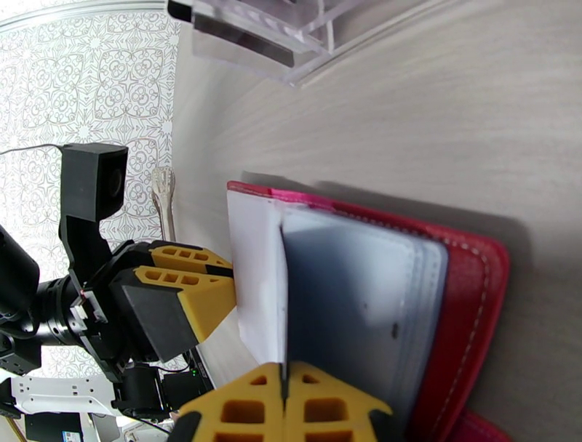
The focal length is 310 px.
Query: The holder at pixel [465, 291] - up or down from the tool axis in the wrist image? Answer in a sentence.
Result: The gripper should go up.
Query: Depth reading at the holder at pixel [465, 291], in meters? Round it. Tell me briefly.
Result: Somewhere near 0.05 m.
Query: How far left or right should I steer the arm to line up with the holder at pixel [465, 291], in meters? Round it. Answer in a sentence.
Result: It's 0.03 m right.
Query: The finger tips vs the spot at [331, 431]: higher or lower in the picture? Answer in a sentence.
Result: In the picture, the finger tips appear higher than the spot at [331, 431].
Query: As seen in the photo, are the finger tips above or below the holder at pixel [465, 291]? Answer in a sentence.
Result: The finger tips appear below the holder at pixel [465, 291] in the photo.
